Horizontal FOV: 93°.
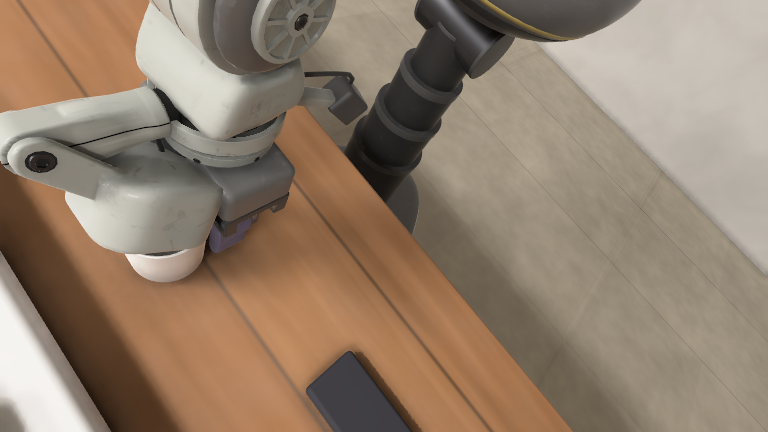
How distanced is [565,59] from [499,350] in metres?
2.802

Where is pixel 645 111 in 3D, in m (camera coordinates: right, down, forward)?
(1.736, -0.694, 2.422)

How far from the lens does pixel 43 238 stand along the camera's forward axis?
0.279 m

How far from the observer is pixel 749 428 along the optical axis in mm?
1614

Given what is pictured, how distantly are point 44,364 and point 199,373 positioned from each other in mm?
91

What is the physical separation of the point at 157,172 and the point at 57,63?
0.287 metres

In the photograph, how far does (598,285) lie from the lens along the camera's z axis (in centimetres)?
166.8

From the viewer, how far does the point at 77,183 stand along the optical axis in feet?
0.523

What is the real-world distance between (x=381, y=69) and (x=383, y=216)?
1.552 meters

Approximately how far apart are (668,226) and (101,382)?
270.3cm

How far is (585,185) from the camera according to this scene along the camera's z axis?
2029mm

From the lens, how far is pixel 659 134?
7.958 feet

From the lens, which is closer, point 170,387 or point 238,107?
point 238,107

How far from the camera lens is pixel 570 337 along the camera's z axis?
1.450 meters

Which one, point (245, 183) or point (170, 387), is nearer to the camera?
point (245, 183)

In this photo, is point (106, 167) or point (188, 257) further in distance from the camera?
point (188, 257)

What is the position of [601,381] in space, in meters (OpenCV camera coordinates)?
(0.838, 0.638, 1.406)

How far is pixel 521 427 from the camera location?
36.1 cm

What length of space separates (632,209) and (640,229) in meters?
0.132

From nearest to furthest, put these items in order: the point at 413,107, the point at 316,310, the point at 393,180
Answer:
the point at 316,310, the point at 413,107, the point at 393,180

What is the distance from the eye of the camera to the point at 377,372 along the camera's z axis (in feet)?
1.086

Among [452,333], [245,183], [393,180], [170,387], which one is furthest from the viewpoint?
[393,180]

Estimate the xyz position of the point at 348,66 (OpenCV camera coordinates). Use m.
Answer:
(-0.166, -0.698, 1.703)
